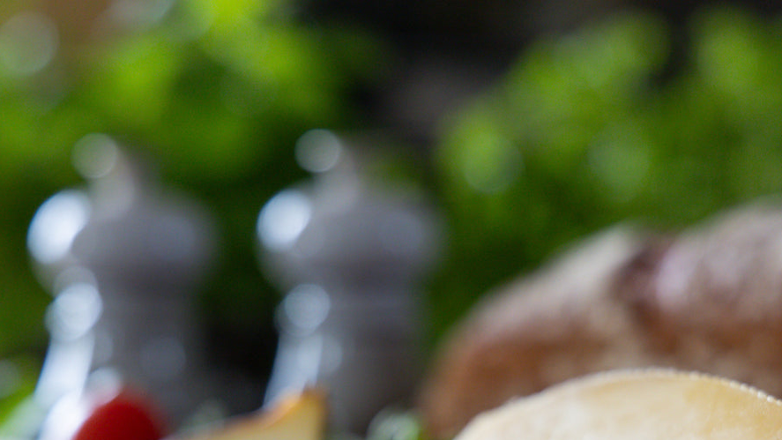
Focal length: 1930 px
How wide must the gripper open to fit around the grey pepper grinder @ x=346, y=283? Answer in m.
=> 0.056 metres
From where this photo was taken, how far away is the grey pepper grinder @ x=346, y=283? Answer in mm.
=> 724 millimetres
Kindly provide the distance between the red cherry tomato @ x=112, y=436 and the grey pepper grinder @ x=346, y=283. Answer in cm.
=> 15.2 centimetres
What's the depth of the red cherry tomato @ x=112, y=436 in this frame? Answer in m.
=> 0.599 metres
